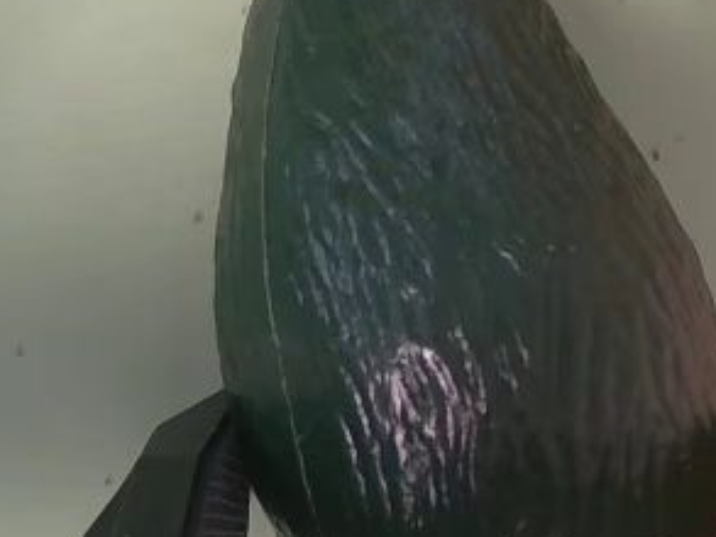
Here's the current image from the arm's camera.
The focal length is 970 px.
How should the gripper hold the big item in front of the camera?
Gently, without squeezing too hard.
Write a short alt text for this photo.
Close-up of a shiny, wrinkled dark green object against a pale speckled surface, with a black gripper finger beside it.
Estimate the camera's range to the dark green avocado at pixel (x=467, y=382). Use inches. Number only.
3.7
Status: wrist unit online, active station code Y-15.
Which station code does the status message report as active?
The active station code is Y-15.
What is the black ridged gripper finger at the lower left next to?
The large dark green object.
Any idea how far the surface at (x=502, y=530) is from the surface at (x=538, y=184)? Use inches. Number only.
1.4
